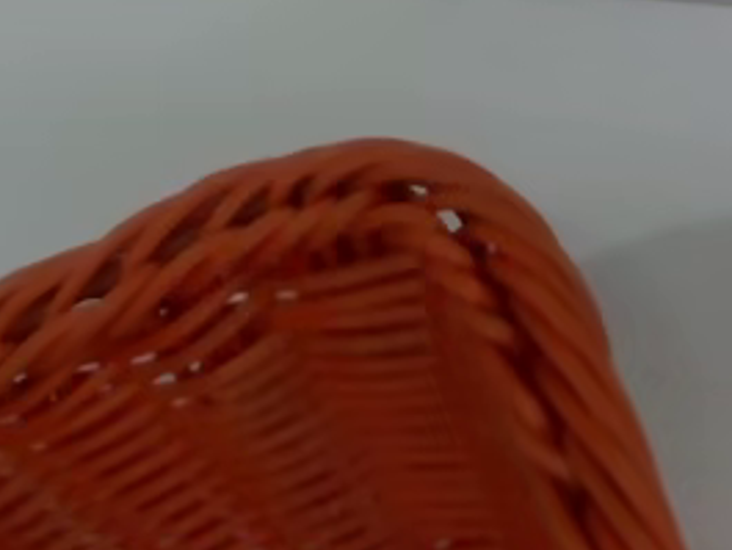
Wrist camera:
- Of point (644, 380) and point (194, 17), which has the smaller depth?
- Point (644, 380).
- Checking: how far is point (415, 12) from my camera right now? A rough figure will do. Say it as you would aloud.
- Thirty-eight centimetres.
- For the log: distance between point (586, 186) and point (34, 76)? A rough figure will do. Say it as you would aloud.
- Fifteen centimetres.
- dist point (415, 12) to point (644, 380)? A rough figure will do. Say it as you would aloud.
- Eleven centimetres.
- What's the straight distance from point (401, 106) over to point (194, 17)? A rough figure will do. Say it as you would aloud.
- Seven centimetres.
- Does point (702, 454) appear closer to the camera than point (34, 76) in this picture?
- Yes.
- Tell me the distance from the viewpoint to point (401, 106). A rough figure will do. Say it as you would aloud.
- Thirty-seven centimetres.
